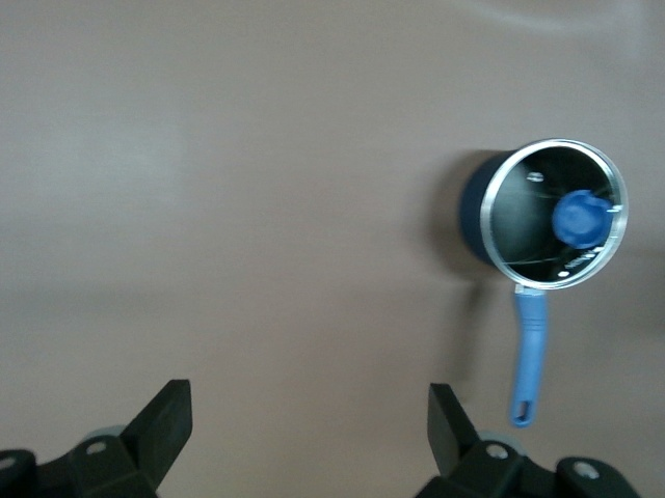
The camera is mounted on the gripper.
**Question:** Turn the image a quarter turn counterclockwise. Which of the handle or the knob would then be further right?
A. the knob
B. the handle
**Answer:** B.

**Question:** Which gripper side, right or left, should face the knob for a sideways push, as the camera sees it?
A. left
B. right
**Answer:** B.

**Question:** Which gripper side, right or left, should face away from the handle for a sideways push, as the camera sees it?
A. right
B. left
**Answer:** B.

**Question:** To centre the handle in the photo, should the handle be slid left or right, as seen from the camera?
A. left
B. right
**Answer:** A.

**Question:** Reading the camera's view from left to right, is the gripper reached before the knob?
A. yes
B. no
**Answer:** A.

